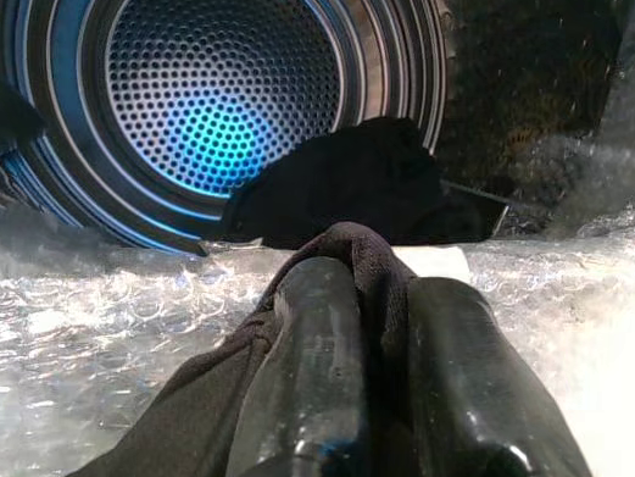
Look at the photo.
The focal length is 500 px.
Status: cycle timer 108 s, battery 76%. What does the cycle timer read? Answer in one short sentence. The cycle timer reads 108 s.
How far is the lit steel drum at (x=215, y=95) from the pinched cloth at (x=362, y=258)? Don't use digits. six hundred fifty-five millimetres
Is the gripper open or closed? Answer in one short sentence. It is closed on some dark fabric.
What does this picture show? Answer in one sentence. A gripper with two dark fingers holds dark fabric in front of a perforated metal drum lit by bluish light, with shiny clear plastic sheeting around it and more black fabric by the drum's opening.
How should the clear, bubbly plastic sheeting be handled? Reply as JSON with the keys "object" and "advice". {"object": "clear bubbly plastic sheeting", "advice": "Lift it gently and keep sharp edges away so it does not tear or pop."}
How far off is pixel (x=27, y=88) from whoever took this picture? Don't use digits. five hundred ninety-eight millimetres
